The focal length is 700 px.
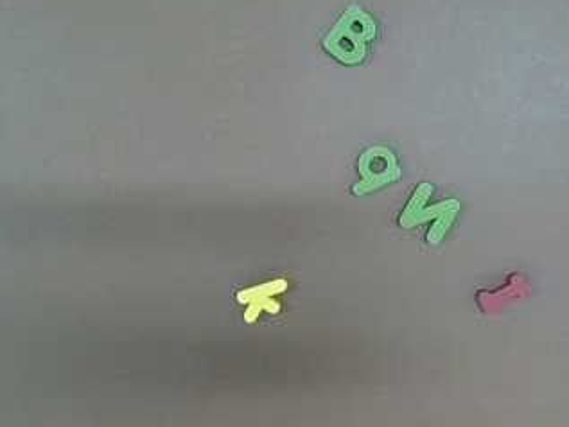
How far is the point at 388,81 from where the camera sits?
17.28 inches

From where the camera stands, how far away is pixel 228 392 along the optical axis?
47.7 cm

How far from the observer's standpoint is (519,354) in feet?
1.452

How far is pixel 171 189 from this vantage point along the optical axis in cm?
46.8

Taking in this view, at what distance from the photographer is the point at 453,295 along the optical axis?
0.446m

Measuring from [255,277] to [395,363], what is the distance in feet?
0.360

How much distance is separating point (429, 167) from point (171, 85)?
17.0 cm

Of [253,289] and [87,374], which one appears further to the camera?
[87,374]

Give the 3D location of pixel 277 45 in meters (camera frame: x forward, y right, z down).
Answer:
(0.448, -0.003, -0.102)

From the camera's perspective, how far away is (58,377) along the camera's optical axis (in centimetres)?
49.5

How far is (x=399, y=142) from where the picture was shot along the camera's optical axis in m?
0.442

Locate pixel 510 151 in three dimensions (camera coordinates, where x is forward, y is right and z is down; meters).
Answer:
(0.431, 0.142, -0.040)

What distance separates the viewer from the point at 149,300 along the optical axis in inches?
18.83

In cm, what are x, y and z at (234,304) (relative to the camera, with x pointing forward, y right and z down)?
(46.9, -3.3, 6.1)

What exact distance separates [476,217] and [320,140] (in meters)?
0.111

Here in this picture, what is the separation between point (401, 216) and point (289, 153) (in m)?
0.081

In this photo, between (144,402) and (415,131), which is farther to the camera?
(144,402)

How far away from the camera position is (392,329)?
0.455 metres

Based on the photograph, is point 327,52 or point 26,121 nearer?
point 327,52

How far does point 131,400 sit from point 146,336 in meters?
0.049

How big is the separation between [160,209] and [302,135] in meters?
0.104
